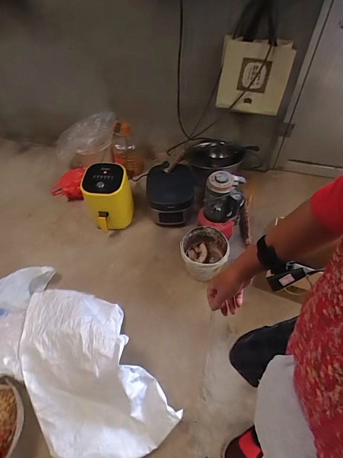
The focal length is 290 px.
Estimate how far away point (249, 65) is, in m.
1.25
